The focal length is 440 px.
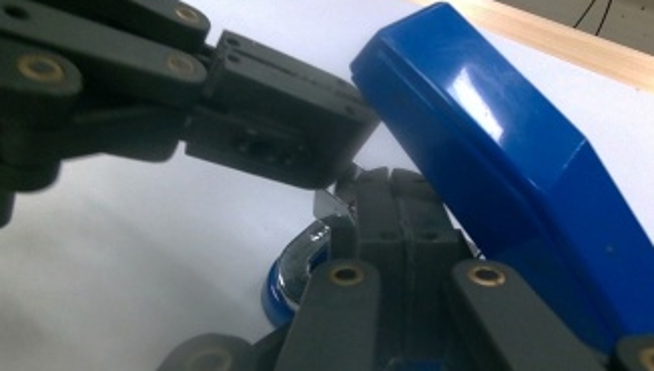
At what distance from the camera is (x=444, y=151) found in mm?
72

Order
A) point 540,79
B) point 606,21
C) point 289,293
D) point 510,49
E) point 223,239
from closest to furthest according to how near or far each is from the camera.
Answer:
point 289,293, point 223,239, point 540,79, point 510,49, point 606,21

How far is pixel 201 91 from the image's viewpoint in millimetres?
90

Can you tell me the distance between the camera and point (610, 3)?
102.6 centimetres

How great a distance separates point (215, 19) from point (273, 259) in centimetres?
18.0

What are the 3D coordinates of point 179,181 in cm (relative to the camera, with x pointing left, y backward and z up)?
(5.7, -17.3, 0.2)

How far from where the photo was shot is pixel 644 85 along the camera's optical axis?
26.8 centimetres

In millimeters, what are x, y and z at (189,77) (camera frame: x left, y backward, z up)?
(27, -87, 21)

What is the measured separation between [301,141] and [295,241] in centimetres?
4.7

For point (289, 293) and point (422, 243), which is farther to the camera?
point (289, 293)

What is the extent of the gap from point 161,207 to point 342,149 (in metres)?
0.10

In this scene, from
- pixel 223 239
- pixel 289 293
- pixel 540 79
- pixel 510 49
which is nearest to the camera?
pixel 289 293

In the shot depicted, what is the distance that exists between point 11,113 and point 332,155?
56 millimetres

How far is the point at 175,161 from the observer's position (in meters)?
0.18

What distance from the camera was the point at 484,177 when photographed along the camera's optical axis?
6.8cm

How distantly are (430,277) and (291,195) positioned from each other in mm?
106

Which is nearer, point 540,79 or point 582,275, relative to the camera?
point 582,275

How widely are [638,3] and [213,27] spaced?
48.62 inches

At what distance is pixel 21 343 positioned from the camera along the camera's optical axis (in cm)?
12.9

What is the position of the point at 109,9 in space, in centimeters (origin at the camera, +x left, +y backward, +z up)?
(4.6, -9.3, 3.7)

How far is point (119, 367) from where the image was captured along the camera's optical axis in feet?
0.41

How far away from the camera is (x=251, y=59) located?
96mm
